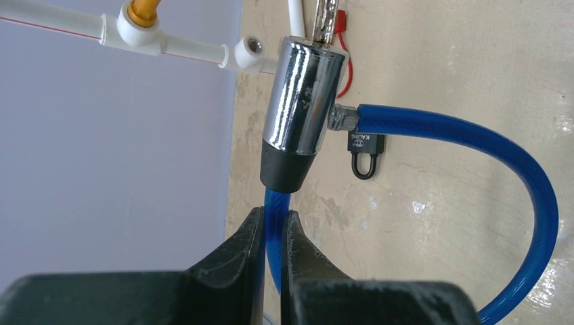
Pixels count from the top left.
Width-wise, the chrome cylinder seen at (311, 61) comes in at 2cm.
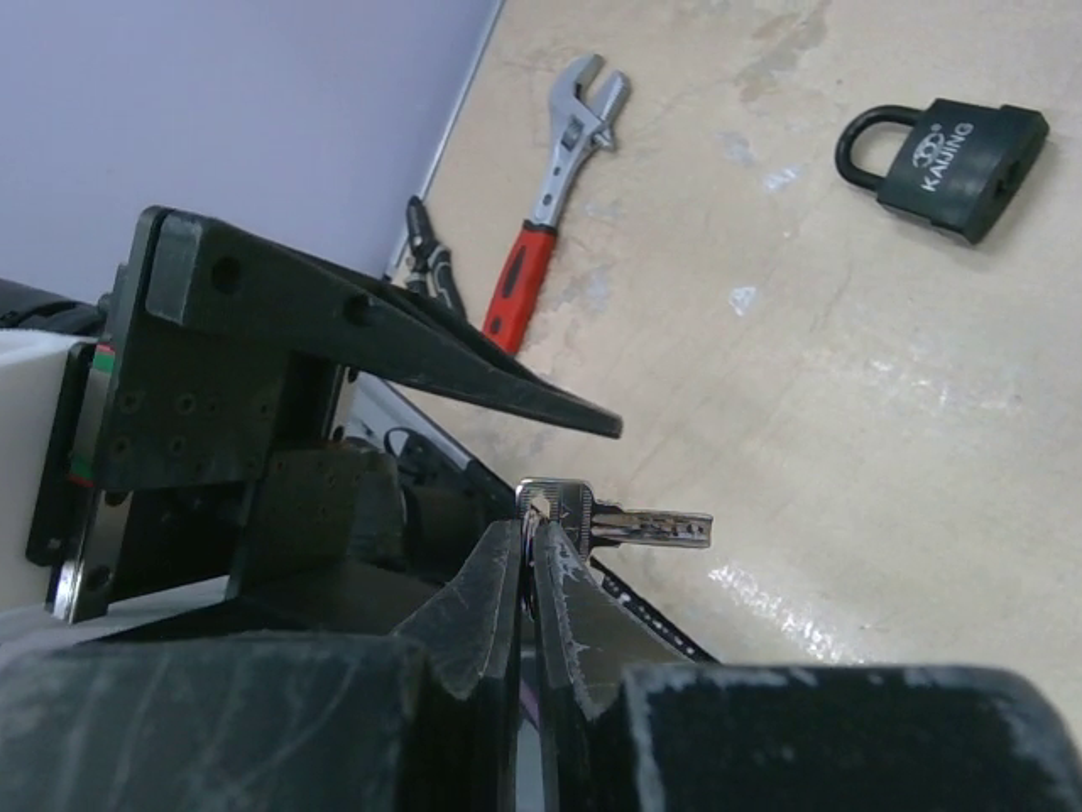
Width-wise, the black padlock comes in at 5cm.
